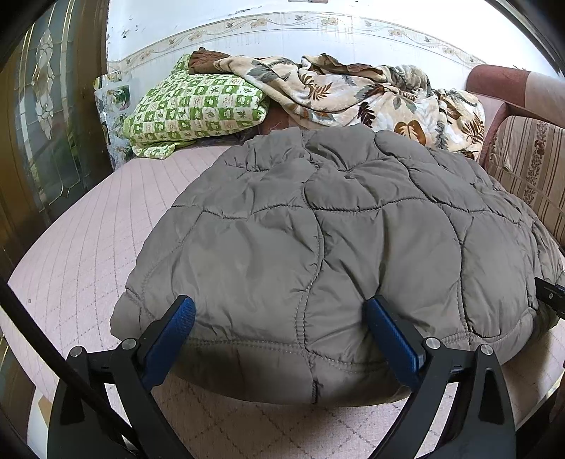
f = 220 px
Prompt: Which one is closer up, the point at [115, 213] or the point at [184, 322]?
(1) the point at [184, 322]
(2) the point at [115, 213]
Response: 1

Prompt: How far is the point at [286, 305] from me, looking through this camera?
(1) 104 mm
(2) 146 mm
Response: 1

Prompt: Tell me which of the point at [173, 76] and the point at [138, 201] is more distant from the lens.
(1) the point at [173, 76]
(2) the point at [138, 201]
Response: 1

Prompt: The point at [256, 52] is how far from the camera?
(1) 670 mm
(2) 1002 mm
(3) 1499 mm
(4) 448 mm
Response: 1

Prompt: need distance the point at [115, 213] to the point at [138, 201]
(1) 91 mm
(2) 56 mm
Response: 2

